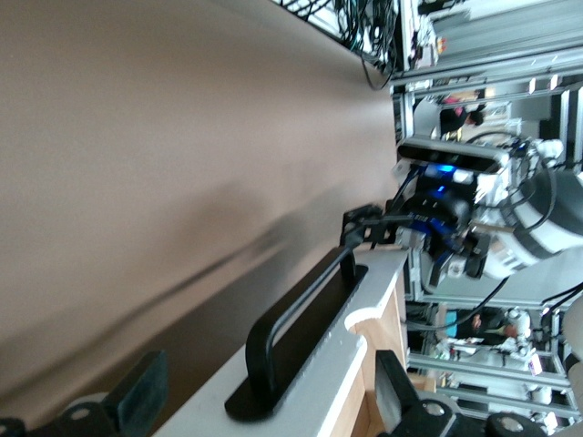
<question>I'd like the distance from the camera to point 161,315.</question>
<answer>308 mm</answer>
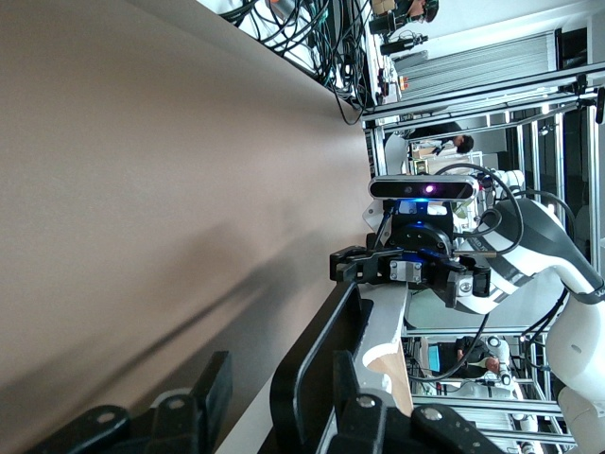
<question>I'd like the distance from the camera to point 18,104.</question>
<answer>207 mm</answer>
